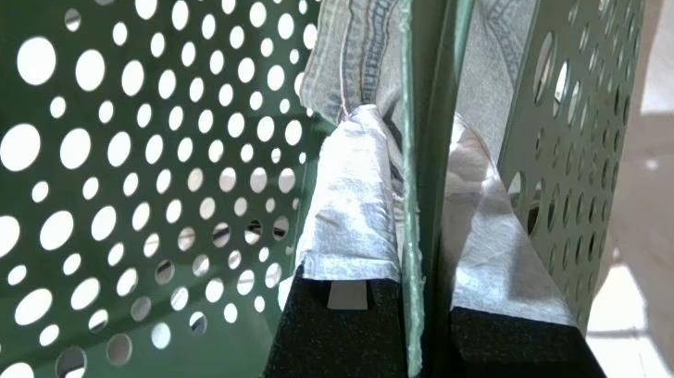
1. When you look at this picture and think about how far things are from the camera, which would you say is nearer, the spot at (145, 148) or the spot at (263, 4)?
The spot at (145, 148).
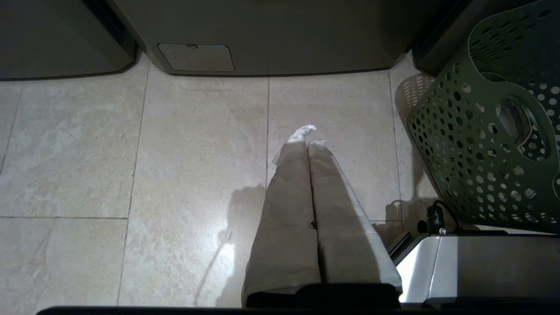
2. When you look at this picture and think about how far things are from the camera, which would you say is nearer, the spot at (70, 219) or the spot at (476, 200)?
The spot at (476, 200).
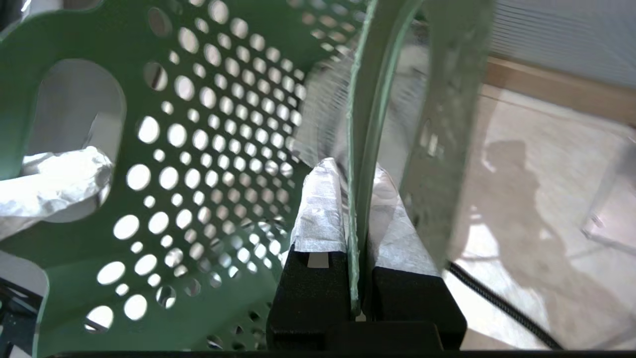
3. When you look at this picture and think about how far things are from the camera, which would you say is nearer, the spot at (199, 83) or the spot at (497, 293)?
The spot at (199, 83).
